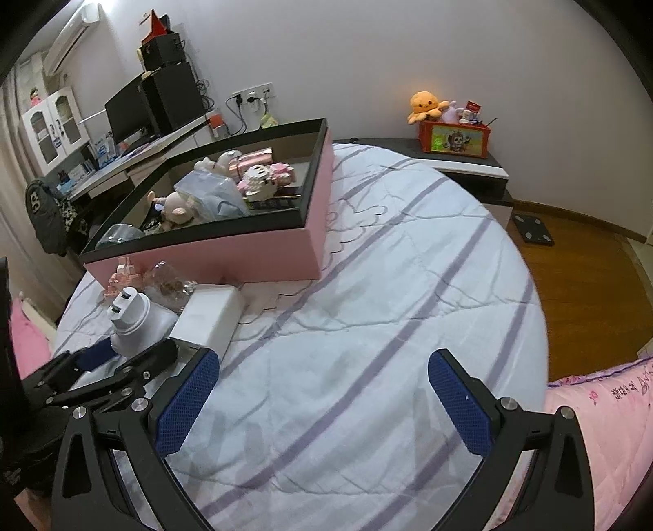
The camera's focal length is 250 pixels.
**Give the depth of point (260,313) relative to the camera. Report lengths in centimetres. Just the number.**
17.0

**How far away from the viewer does point (230,388) sit, in centimetres? Just the number.**
13.6

**need distance point (129,171) to point (290,239)
Report lengths in centimetres. Just the number.**
132.6

**How far do you reckon point (335,247) is from point (454,95), in centimetres? Just the number.**
129.5

**Let me know the depth of point (335,247). Report lengths in centimetres. Just the number.**
19.8

